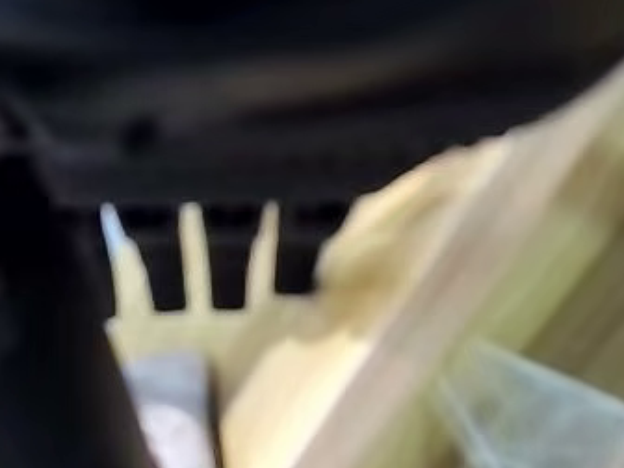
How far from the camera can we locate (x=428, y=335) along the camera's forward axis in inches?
5.11

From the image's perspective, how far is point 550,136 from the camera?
12.4 cm

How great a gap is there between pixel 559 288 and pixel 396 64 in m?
0.365

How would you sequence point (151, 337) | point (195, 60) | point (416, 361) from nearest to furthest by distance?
1. point (195, 60)
2. point (416, 361)
3. point (151, 337)

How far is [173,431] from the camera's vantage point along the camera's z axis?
16.5 cm

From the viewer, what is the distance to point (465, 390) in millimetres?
387

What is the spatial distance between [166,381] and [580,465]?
0.218 metres

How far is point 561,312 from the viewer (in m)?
0.373

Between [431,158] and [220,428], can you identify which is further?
[220,428]

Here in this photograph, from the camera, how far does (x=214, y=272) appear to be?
12.5 cm

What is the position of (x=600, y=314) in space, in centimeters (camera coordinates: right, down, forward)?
(16.4, 4.9, 34.6)

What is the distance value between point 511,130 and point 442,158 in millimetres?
84

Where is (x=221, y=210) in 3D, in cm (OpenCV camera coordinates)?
(-1.8, -0.4, 10.7)

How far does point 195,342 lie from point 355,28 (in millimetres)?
268

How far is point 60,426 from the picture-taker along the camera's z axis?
0.183ft

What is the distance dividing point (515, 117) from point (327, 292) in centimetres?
11.2

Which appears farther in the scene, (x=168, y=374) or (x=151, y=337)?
(x=151, y=337)

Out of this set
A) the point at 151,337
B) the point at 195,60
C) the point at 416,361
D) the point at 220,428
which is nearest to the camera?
the point at 195,60

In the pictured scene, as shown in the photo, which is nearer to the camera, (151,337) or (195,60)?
(195,60)

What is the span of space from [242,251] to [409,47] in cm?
7.3

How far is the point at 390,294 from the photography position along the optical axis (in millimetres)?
133

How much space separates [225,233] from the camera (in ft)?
0.370

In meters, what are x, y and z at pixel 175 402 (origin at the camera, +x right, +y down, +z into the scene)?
(-0.047, 0.059, 0.183)
